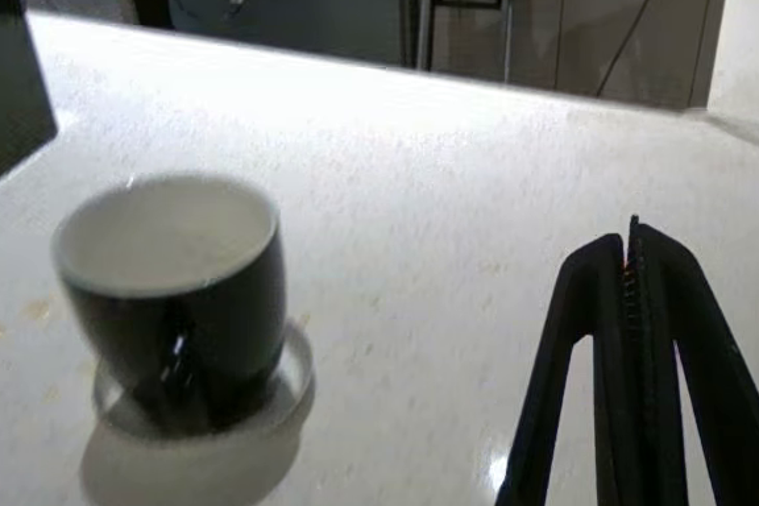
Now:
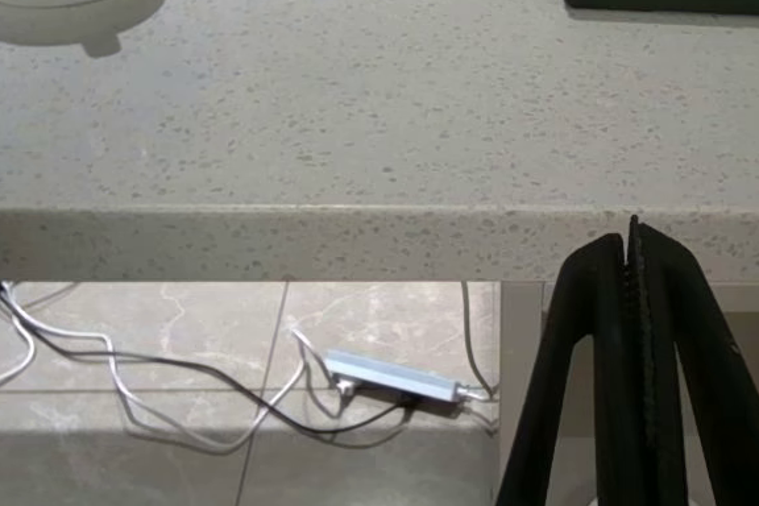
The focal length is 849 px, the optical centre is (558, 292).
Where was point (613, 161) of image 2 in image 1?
out of view
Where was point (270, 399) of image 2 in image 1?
out of view
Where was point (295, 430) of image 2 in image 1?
out of view
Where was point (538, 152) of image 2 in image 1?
out of view
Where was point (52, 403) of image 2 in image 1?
out of view
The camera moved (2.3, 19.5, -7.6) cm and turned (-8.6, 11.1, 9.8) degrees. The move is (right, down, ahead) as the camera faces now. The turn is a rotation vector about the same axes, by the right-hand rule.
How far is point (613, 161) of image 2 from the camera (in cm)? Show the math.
Same point in image 1: out of view, so can't triangulate
Depth by eye ≈ 33.0 cm
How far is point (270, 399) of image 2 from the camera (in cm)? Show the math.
Same point in image 1: out of view, so can't triangulate
Depth by eye ≈ 130.0 cm
